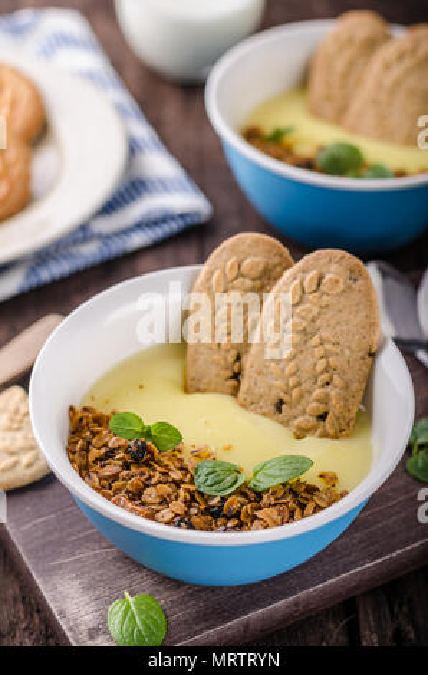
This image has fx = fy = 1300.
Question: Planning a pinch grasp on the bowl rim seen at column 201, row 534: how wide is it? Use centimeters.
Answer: Looks like 12 centimetres.

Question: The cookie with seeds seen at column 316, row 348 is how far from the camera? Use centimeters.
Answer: Close to 51 centimetres.

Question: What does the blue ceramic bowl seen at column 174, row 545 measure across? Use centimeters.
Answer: I'd say 13 centimetres.

